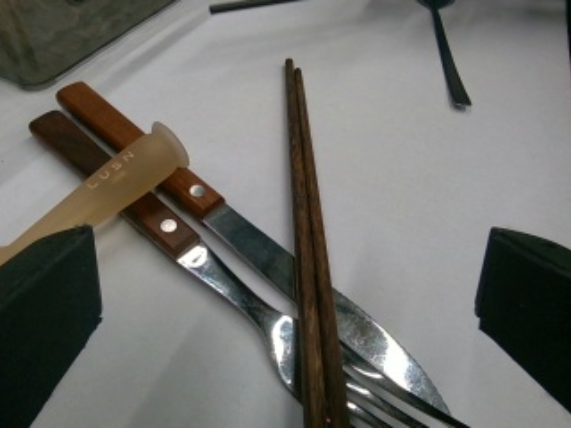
Q: Between the translucent spoon handle at (113, 184) and the wooden-handled knife at (232, 222), how much farther out is the latter in cm?
A: 2.0
Q: Say which is more distant from the camera: the point at (568, 77) or the wooden-handled fork at (170, 225).
A: point at (568, 77)
Q: Estimate the true distance between the translucent spoon handle at (113, 184) and the wooden-handled fork at (170, 225). I need it in cm.
A: 2.5
Q: What's the distance to the point at (352, 129) from the camera position in cm?
A: 20.4
Q: If I'm looking through this camera, how far away is the point at (332, 66) in cm?
A: 24.0
